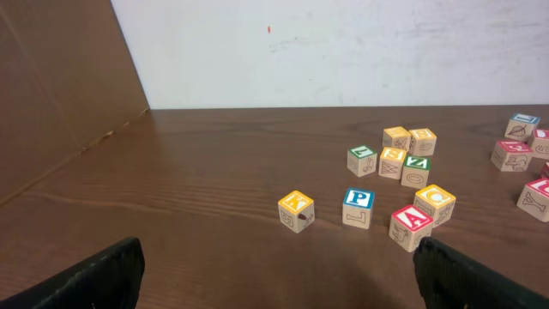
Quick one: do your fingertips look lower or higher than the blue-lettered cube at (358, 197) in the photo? lower
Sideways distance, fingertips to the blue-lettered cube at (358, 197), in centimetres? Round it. right by 9 cm
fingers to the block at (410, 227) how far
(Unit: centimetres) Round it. 22 cm
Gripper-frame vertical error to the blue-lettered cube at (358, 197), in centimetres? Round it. down by 11 cm
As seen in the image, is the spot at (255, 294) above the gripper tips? no
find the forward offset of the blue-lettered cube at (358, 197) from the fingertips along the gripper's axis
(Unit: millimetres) 186 mm
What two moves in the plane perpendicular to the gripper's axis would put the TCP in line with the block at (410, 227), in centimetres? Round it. right by 13 cm, down by 11 cm
